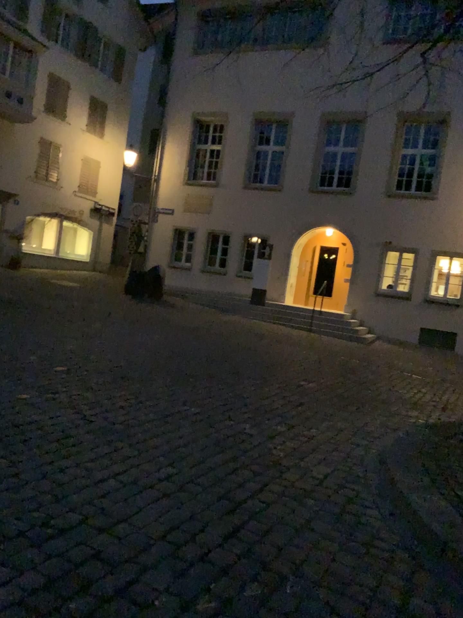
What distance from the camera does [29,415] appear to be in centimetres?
383

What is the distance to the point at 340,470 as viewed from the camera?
12.3 ft

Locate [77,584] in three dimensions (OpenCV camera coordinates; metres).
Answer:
(-0.61, 1.12, 2.03)

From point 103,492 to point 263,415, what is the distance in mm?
2381

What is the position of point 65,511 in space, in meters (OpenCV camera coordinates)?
(-0.83, 1.05, 2.56)

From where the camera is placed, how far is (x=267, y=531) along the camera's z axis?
270 cm

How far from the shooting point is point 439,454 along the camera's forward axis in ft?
13.3

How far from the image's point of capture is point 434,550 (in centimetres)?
268

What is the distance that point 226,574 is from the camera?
2273 mm

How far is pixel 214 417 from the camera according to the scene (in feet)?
15.2

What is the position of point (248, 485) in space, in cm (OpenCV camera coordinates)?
(11, 117, 327)

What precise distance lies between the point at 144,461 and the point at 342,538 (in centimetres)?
134

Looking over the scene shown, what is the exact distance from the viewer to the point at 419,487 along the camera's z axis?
3443 mm

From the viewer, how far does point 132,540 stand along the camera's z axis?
2400 millimetres
